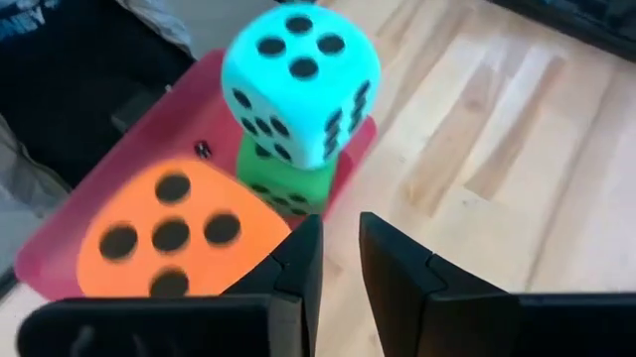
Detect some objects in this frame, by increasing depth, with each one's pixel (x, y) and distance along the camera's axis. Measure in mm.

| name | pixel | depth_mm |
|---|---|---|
| orange dice | [181, 226] | 148 |
| light blue dice | [301, 79] | 184 |
| green dice | [290, 190] | 253 |
| pink tray | [195, 111] | 336 |

